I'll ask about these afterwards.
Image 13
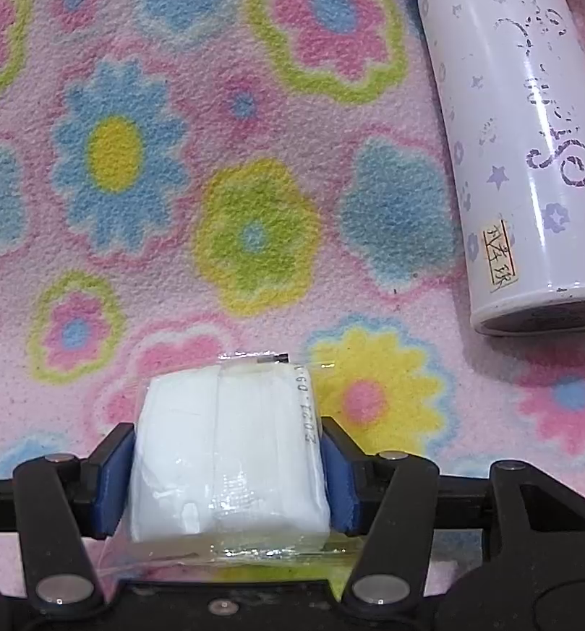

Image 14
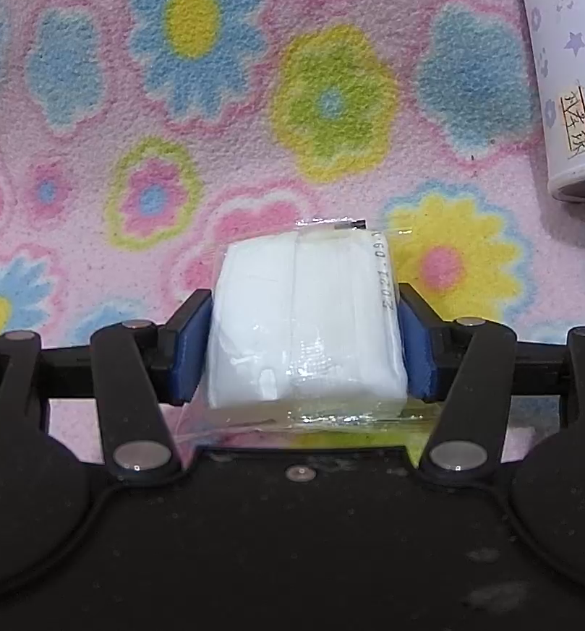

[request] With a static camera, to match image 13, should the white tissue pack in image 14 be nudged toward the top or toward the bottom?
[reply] toward the bottom
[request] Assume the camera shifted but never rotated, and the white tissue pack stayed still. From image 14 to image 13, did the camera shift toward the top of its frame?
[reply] yes
